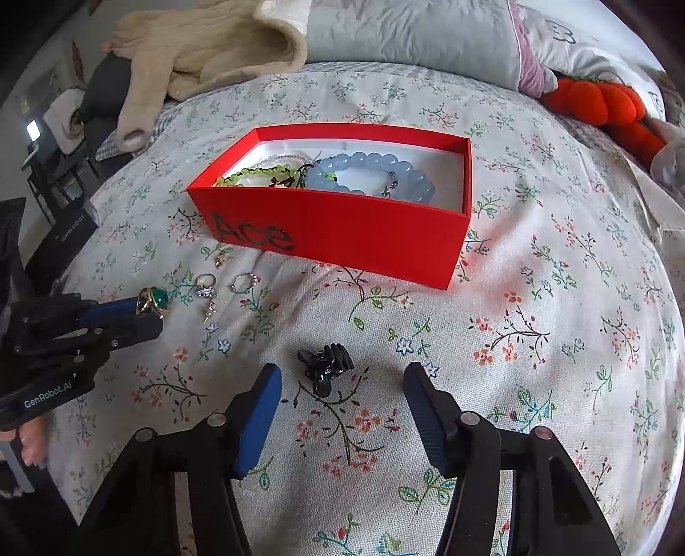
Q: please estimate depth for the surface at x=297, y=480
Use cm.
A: 9.6cm
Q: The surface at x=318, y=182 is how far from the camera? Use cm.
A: 14.8cm
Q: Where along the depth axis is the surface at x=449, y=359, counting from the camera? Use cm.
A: 12.7cm
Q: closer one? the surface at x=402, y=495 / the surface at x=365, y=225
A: the surface at x=402, y=495
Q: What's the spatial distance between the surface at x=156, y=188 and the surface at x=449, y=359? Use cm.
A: 36.8cm
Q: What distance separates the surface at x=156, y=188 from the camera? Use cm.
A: 25.5cm
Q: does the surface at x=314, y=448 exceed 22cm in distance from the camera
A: no
